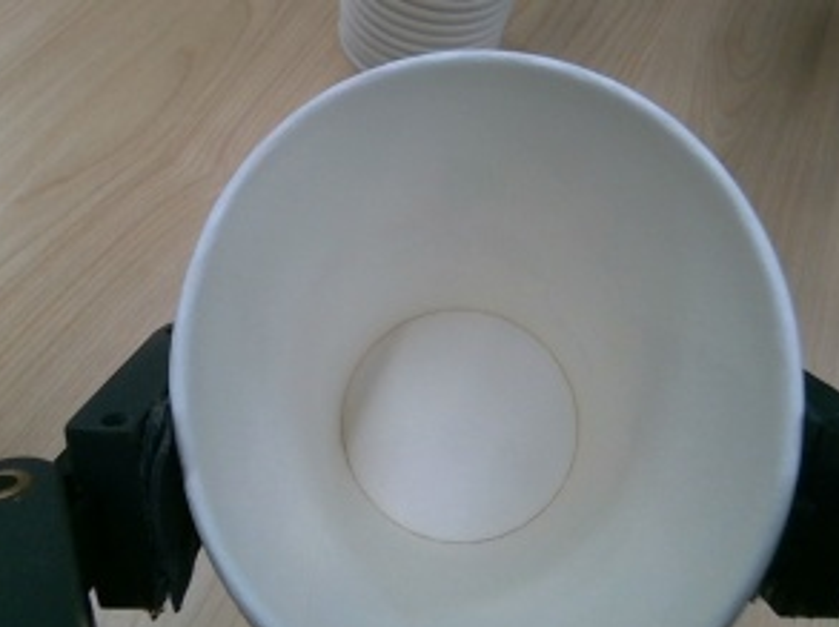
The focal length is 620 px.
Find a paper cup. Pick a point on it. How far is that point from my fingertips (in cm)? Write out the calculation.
Where the fingertips would meet: pixel (433, 354), depth ≈ 11.2 cm
Paper cup: pixel (488, 373), depth ≈ 13.0 cm
Ahead = object depth - fingertip depth = 13.0 - 11.2 = 1.8 cm
Right of the fingertips ≈ 1.3 cm
Down from the fingertips ≈ 0.4 cm
Distance = √(ahead² + right² + down²) = √(1.8² + 1.3² + 0.4²) = 2.3 cm
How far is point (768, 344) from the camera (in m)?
0.074
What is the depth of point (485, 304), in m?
0.131
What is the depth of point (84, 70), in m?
0.252
